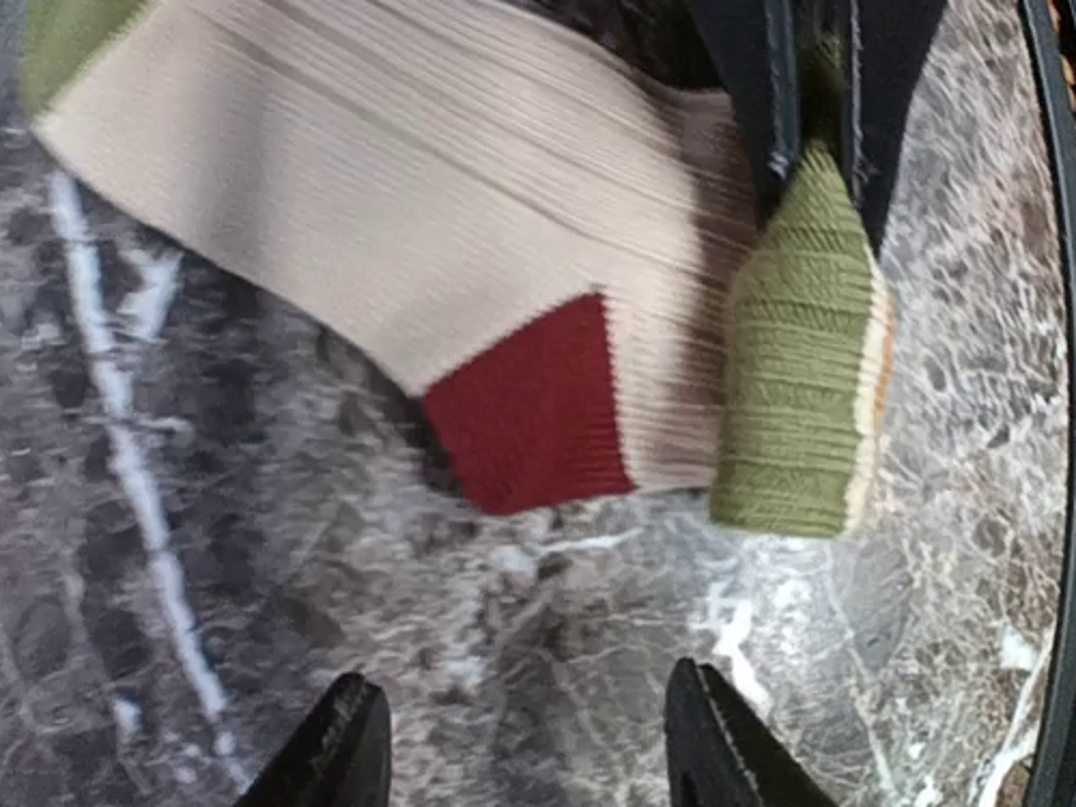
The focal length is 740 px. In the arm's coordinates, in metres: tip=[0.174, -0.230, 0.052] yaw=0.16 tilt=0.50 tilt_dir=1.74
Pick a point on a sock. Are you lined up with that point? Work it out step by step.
Sock: at (810, 332)
Spot straight below the gripper: (529, 609)
Gap right in the image ~ 0.042 m
Gap up in the image ~ 0.051 m
Image right, in the arm's axes = (cos(yaw), sin(yaw)) = (cos(0.16), sin(0.16)) = (0.987, 0.159)
Image up, in the arm's axes = (-sin(yaw), cos(yaw)) = (-0.159, 0.987)
Move = gap right * image right + gap up * image up = 0.042 * (0.987, 0.159) + 0.051 * (-0.159, 0.987) = (0.033, 0.057) m
Target = tip + move = (0.174, -0.230) + (0.033, 0.057) = (0.207, -0.173) m
Length of the move = sqrt(0.033**2 + 0.057**2) = 0.066 m
Lined up (within 0.02 m)? 0.066 >= 0.02, so no
